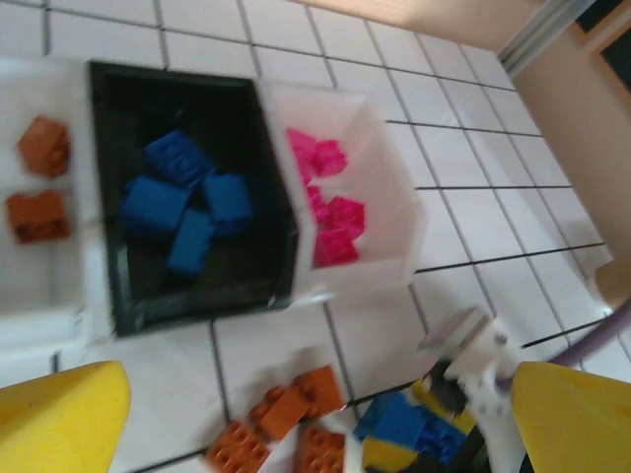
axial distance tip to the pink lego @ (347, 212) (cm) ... 27.3
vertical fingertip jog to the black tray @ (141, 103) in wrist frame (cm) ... up: 3.4
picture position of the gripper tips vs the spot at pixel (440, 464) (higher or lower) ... higher
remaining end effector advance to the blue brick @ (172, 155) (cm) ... 24.3
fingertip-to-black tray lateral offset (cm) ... left: 13.1
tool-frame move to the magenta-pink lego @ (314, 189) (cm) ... left: 0.3, then down: 4.7, then forward: 27.2
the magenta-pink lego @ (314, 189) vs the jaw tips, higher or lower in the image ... higher
